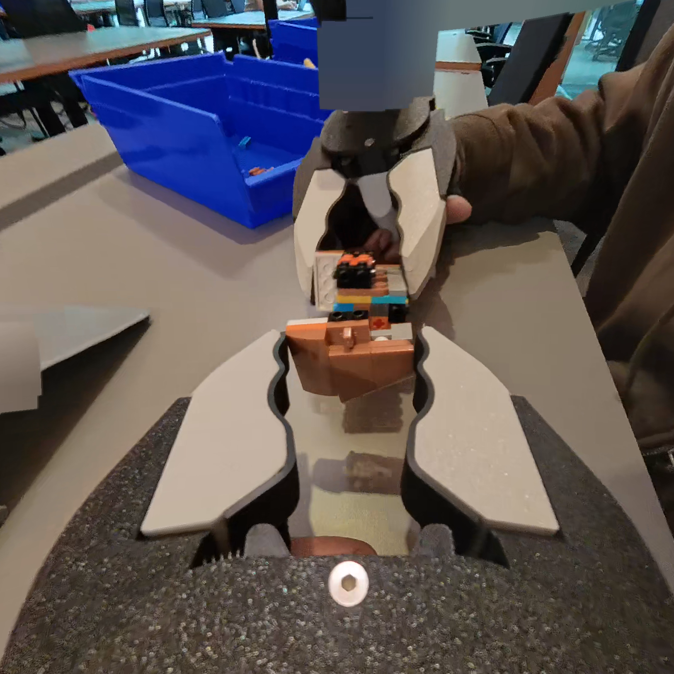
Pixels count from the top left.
relative depth the surface at (181, 86) wrt the surface at (377, 383) - 36 cm
the surface at (110, 4) distance from lens - 425 cm
deeper of the surface at (1, 279) and the surface at (69, 106) - the surface at (69, 106)
